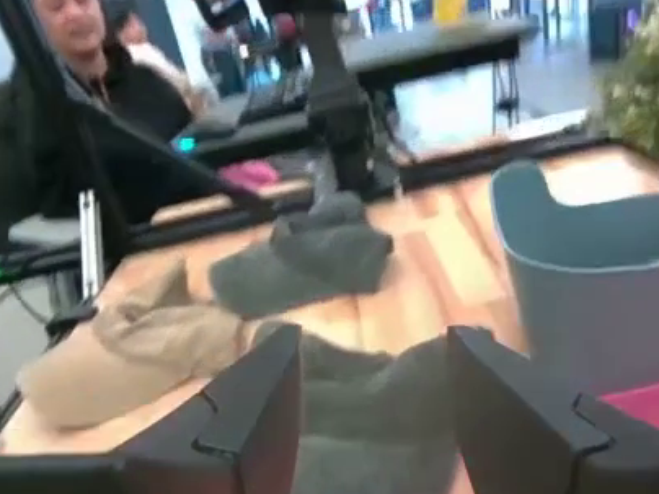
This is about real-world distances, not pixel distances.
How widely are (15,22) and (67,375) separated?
0.46m

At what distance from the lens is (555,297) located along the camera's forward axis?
28.8cm

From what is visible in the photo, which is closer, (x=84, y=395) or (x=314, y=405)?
(x=314, y=405)

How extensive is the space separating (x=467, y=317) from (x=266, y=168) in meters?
0.67

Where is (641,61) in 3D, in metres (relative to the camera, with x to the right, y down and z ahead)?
(0.257, -0.153, 0.433)

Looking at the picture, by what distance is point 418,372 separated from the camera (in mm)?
330

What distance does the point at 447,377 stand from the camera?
333 mm

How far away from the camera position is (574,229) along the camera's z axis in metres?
0.44

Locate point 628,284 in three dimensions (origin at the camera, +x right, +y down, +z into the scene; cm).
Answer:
(15.1, 1.9, 26.4)

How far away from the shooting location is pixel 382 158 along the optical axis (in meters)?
0.77

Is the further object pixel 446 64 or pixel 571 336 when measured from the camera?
pixel 446 64

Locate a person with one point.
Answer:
[79,70]

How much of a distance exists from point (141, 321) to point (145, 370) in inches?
1.90

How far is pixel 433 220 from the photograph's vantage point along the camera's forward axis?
2.147 feet

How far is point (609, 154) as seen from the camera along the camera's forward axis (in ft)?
2.33

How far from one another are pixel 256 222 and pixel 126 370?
34.2 cm

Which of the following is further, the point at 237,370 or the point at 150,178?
the point at 150,178

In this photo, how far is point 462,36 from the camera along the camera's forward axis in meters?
1.06
